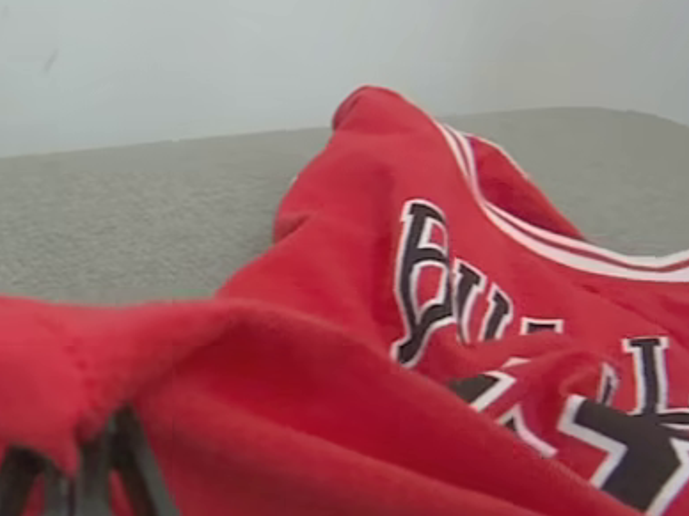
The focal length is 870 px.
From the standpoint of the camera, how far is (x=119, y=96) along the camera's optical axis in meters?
0.592

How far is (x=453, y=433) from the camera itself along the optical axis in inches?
5.69

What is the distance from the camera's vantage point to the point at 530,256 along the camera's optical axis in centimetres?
34.8

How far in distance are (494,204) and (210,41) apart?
0.312 m

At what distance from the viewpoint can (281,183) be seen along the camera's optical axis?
42.5 cm

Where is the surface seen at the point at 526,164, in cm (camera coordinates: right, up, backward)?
(10.0, 5.3, -57.1)

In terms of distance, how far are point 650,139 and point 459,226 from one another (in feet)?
1.331

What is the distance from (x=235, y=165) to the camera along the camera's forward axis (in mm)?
440

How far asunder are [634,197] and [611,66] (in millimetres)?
407

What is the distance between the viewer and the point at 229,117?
66.0cm

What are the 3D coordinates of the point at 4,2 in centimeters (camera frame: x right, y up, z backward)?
(-20.3, 16.0, -51.0)

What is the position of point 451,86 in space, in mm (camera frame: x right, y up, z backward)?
(80, 140, -797)

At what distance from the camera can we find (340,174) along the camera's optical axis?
13.00 inches

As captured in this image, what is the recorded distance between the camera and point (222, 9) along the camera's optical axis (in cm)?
61.8

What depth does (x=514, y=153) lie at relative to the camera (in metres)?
0.583

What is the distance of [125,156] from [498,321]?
0.695 feet
